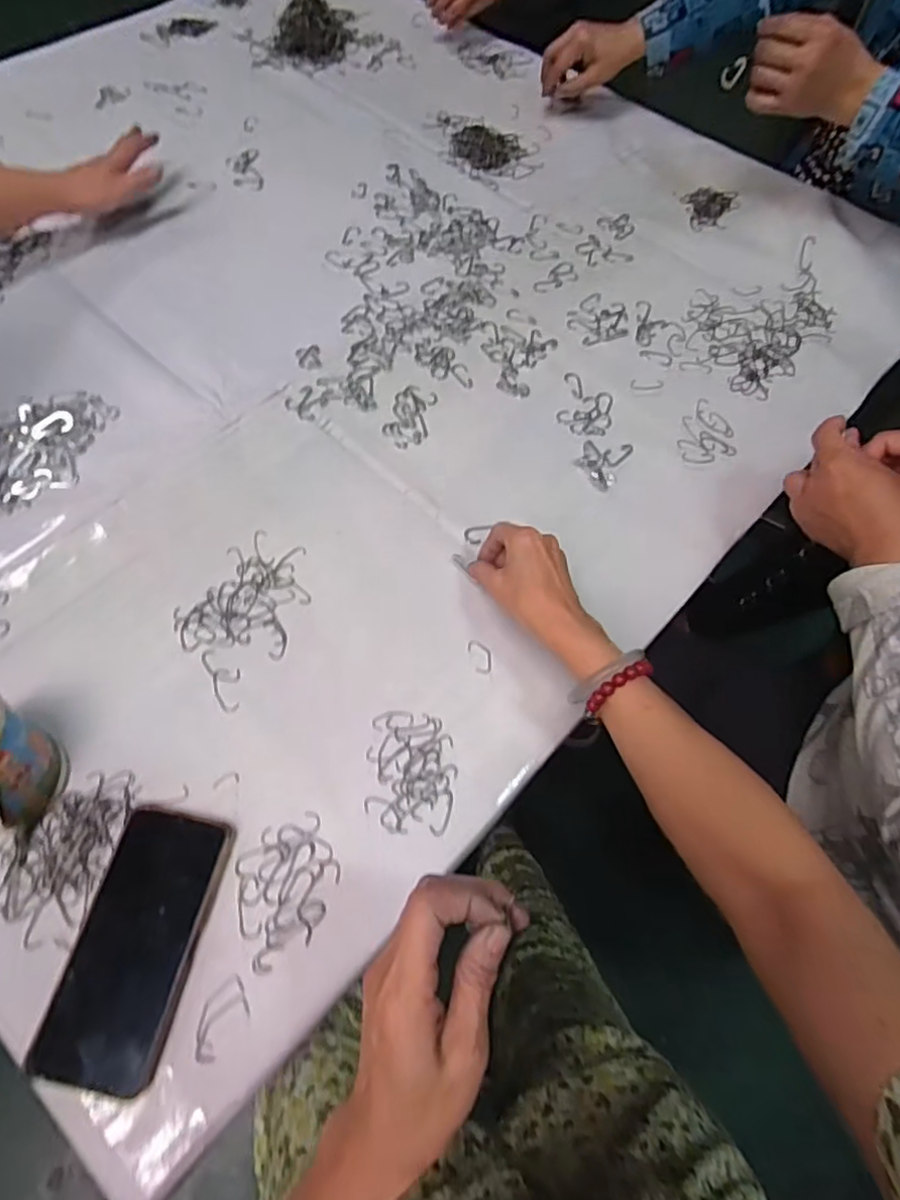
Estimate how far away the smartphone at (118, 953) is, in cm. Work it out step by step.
Edge pixels: (181, 811), (85, 1092)
True span parallel to the image plane: about 20.2 cm
Apparent span = sqrt((181 - 85)^2 + (1092 - 811)^2) = 297 px
Focal length: about 620 px
Distance = focal length * true span / apparent span = 620 * 20.2 / 297 = 42.2 cm
